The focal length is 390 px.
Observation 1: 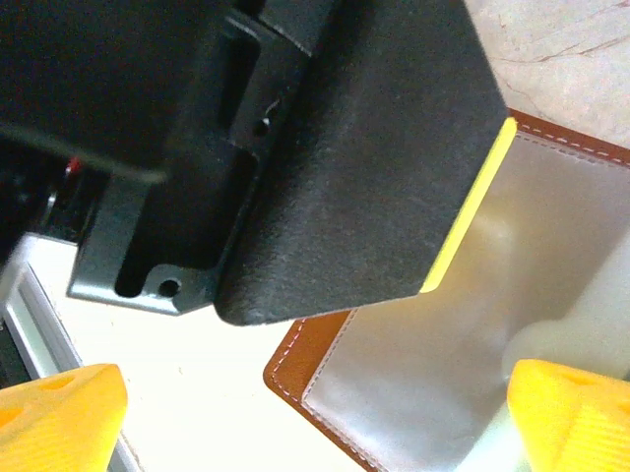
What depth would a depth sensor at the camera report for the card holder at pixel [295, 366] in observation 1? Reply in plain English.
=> The depth is 134 mm.
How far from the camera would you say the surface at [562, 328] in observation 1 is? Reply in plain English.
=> Estimated at 94 mm.
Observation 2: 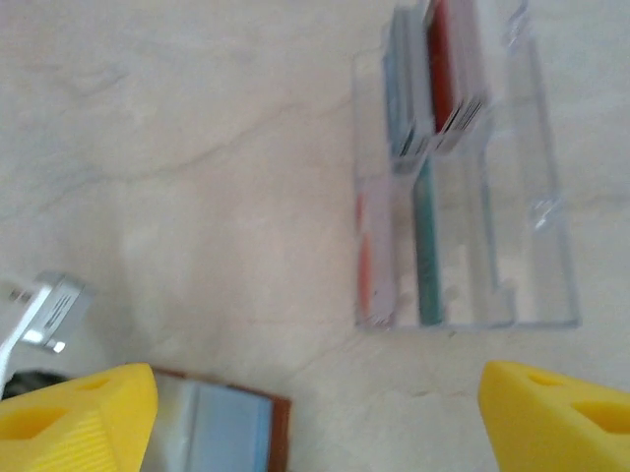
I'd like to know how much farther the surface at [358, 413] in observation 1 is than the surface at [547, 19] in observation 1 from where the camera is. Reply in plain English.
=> Around 22 mm, I think.
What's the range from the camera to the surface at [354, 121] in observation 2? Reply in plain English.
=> It's roughly 305 mm from the lens.
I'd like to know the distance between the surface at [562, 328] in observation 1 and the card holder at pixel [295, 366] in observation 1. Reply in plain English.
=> It comes to 81 mm.
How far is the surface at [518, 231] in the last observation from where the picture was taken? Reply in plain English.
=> I'd say 249 mm.
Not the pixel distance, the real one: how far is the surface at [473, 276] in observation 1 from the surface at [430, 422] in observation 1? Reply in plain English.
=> Around 44 mm.
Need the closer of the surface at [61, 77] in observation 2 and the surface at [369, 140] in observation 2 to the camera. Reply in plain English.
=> The surface at [369, 140] in observation 2 is closest.
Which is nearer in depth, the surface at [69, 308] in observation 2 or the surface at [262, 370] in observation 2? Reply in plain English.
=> Should be the surface at [69, 308] in observation 2.
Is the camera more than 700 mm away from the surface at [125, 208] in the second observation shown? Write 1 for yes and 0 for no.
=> 0
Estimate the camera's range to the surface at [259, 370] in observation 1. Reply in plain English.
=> Close to 143 mm.
